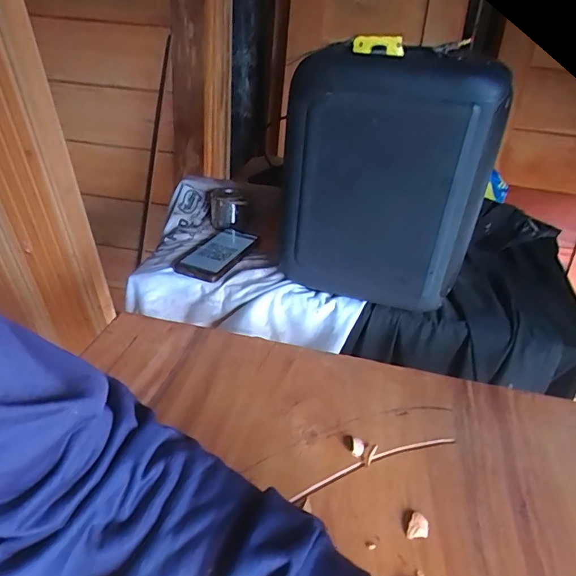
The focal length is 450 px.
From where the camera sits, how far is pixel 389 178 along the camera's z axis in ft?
1.73

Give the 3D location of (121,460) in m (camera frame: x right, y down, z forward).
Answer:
(-0.095, 0.099, 0.257)

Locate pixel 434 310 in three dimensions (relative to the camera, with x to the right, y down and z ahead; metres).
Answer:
(0.209, 0.032, 0.635)

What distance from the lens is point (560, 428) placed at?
46.0 cm

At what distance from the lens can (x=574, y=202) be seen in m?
1.69

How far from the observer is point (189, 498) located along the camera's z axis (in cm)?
25.4

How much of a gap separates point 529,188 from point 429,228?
4.502ft

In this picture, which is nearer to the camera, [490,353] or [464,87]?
[464,87]

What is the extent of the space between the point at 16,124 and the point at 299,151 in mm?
533

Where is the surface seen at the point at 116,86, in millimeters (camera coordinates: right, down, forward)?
(-615, -723, 1599)

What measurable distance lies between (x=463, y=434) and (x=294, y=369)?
0.18 meters

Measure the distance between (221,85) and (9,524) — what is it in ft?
5.26

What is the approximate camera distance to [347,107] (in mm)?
500

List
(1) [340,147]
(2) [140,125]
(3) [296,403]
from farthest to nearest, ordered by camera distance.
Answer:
1. (2) [140,125]
2. (1) [340,147]
3. (3) [296,403]

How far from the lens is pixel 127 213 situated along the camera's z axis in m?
1.82

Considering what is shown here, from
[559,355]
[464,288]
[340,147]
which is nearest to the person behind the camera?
[340,147]

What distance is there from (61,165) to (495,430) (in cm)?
80.3

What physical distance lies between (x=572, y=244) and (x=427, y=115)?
4.986 ft

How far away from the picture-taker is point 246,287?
0.68m

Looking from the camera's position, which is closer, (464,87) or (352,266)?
(464,87)

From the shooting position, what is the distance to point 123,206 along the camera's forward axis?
181.2cm

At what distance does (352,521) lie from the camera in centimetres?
36.2

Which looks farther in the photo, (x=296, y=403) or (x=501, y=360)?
(x=501, y=360)
